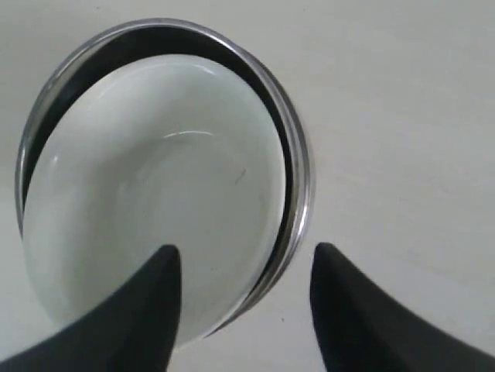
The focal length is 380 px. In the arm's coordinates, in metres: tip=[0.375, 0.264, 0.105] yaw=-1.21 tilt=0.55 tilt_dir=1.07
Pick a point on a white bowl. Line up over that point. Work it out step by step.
White bowl: at (165, 155)
Where the gripper would land: (308, 237)
Gap right in the image: about -0.080 m
Gap up in the image: about 0.045 m
Image right, in the arm's axes = (cos(yaw), sin(yaw)) = (cos(-1.21), sin(-1.21)) = (0.353, -0.936)
Image up, in the arm's axes = (-sin(yaw), cos(yaw)) = (0.936, 0.353)
Move = gap right * image right + gap up * image up = -0.080 * (0.353, -0.936) + 0.045 * (0.936, 0.353) = (0.014, 0.091) m
Goal = tip + move = (0.375, 0.264) + (0.014, 0.091) = (0.389, 0.355) m
Distance to move = sqrt(0.014^2 + 0.091^2) = 0.092 m
Lined up before the move (within 0.02 m)? 0.092 >= 0.02, so no
